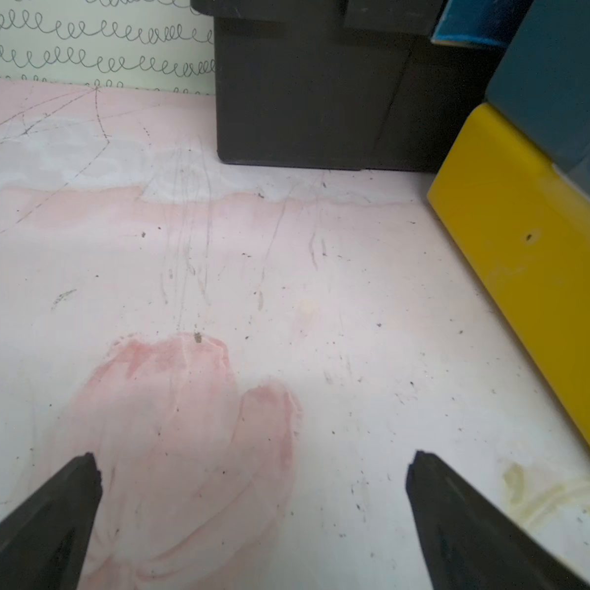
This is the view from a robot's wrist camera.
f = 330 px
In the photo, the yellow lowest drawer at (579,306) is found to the right of the gripper.
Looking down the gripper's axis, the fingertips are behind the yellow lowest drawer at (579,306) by three inches.
